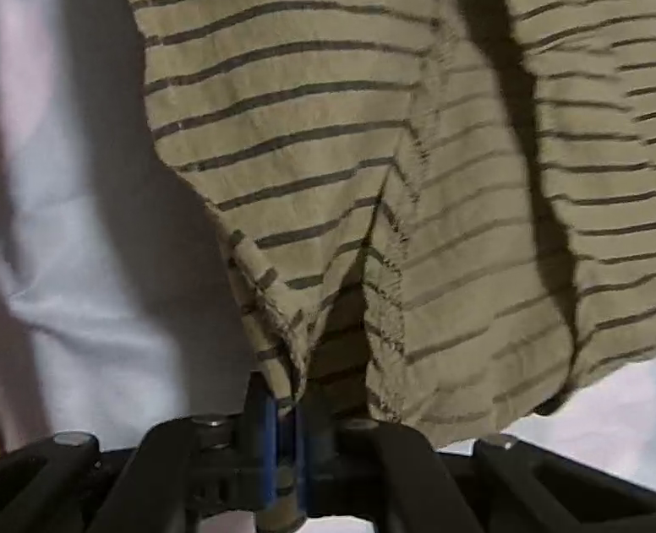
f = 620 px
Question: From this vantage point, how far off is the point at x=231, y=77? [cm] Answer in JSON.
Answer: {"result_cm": 13.2}

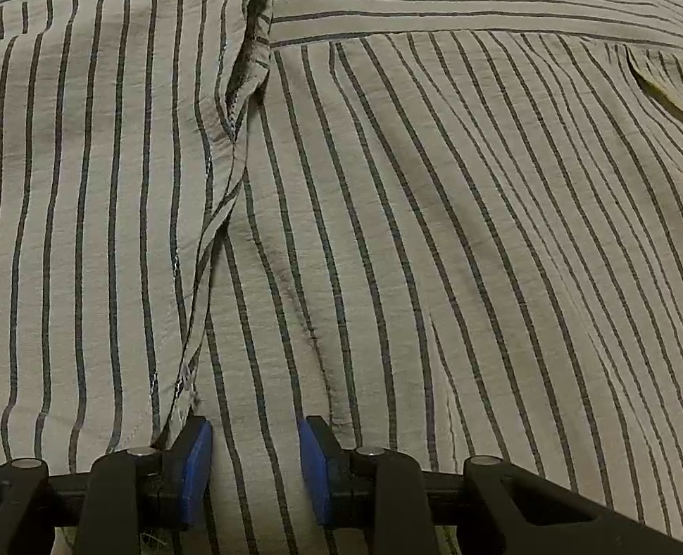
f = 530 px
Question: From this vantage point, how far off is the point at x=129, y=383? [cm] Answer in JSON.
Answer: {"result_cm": 14.2}

